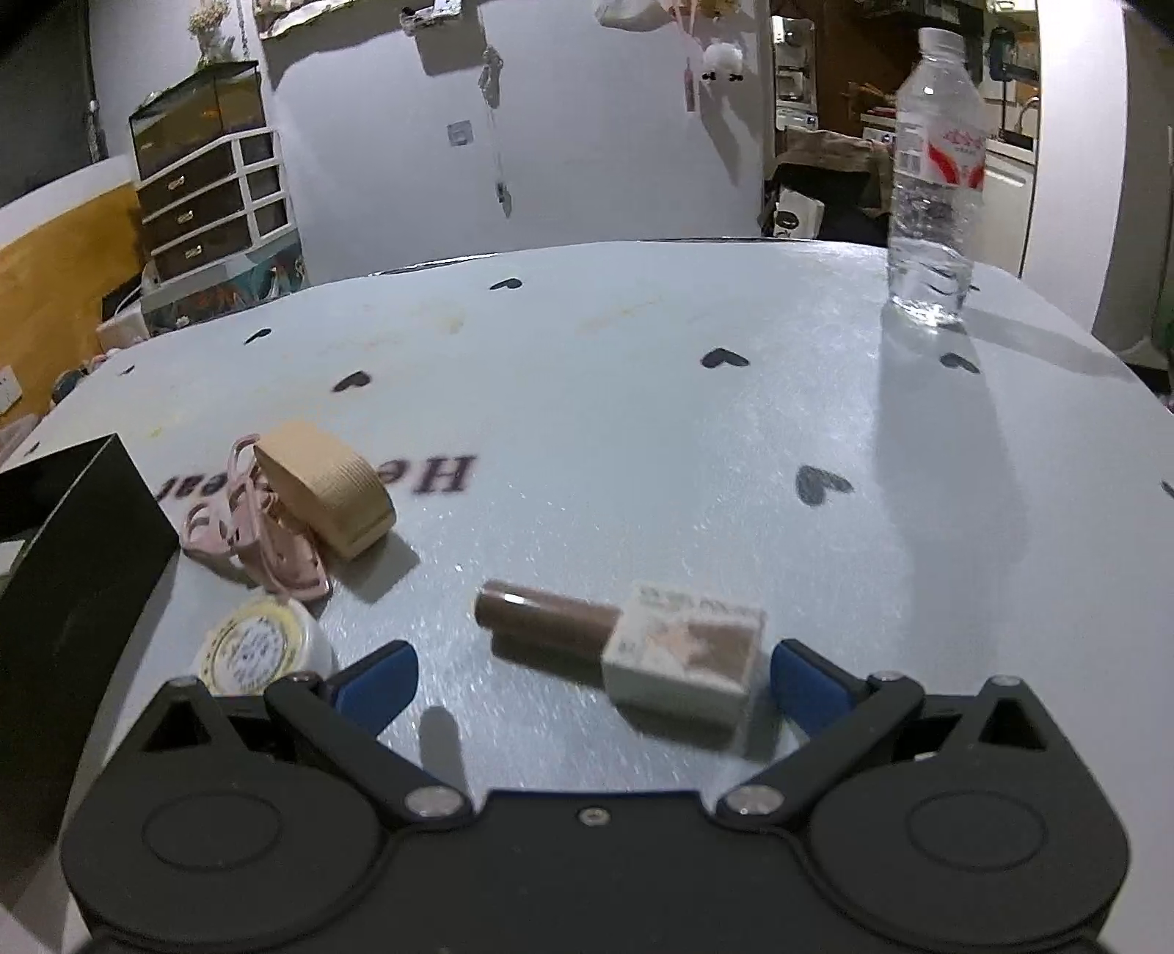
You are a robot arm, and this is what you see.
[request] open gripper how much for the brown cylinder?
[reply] 1.6cm
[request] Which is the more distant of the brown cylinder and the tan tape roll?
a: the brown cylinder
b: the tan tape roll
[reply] b
